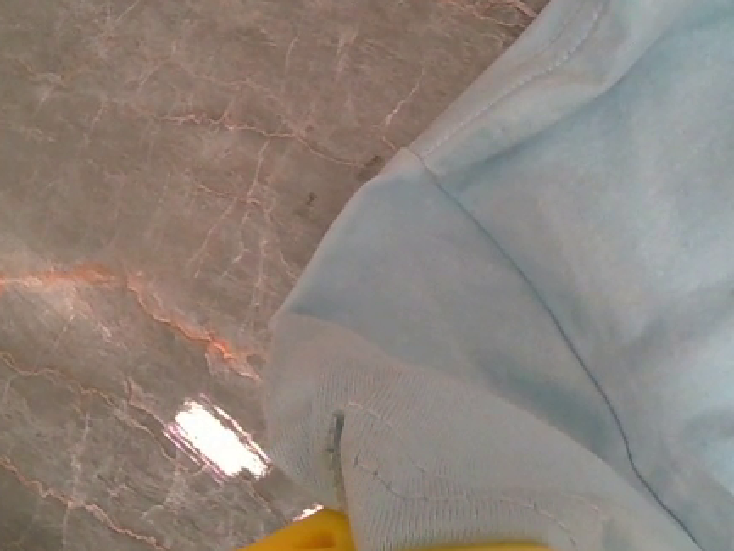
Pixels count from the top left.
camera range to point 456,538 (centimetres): 7.4
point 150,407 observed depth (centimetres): 22.2
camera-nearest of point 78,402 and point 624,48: point 624,48
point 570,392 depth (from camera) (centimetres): 20.0
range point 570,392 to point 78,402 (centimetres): 16.1
